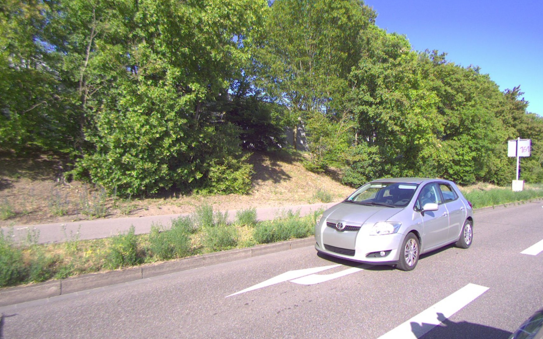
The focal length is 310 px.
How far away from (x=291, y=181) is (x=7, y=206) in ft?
34.7

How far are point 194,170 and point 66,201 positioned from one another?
12.8ft

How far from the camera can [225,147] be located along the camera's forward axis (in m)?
12.4

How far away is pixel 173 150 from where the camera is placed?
9697 mm

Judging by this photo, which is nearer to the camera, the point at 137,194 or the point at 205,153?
the point at 137,194

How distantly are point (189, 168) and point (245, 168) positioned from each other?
2.12 meters

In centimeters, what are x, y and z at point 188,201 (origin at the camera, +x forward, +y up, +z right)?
(1011, -100, -268)

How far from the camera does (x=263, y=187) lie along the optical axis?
13.5 m

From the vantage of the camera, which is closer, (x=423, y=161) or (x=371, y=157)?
(x=371, y=157)

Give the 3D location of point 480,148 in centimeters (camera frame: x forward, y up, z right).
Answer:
(2638, 170, 1776)

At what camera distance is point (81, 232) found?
6.47 metres

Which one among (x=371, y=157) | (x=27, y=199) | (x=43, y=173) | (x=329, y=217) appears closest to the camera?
(x=329, y=217)

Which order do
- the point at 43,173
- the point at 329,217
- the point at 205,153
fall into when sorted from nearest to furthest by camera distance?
the point at 329,217
the point at 43,173
the point at 205,153

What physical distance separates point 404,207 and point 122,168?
307 inches

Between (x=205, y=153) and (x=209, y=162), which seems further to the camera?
(x=205, y=153)

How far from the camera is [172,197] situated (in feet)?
34.0

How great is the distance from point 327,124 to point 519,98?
35.8 metres

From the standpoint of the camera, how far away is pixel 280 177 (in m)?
15.2

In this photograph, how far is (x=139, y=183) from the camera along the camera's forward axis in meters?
9.50

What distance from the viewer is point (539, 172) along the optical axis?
151 ft

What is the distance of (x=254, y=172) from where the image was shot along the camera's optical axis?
14.7m

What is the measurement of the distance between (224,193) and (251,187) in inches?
64.6

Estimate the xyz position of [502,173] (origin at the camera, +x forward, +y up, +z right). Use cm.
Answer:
(3278, -44, 2440)
